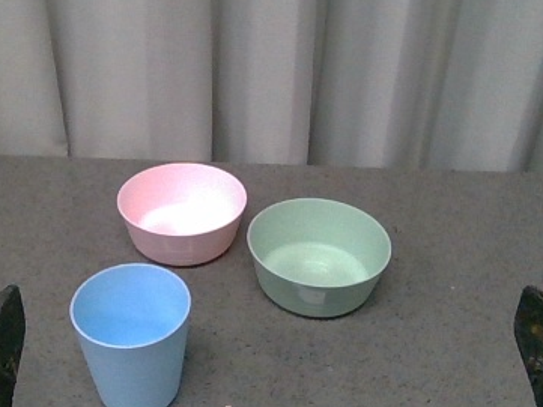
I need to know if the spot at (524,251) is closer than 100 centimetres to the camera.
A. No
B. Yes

B

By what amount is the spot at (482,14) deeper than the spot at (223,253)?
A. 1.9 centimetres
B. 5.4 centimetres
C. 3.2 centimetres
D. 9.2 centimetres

D

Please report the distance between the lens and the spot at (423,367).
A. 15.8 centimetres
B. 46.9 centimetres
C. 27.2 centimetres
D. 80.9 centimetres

B

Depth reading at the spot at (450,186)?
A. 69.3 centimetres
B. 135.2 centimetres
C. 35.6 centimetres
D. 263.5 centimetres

A

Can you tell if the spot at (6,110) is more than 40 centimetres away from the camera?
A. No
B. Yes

B

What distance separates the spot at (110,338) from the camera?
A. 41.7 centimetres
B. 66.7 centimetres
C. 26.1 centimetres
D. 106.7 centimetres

A

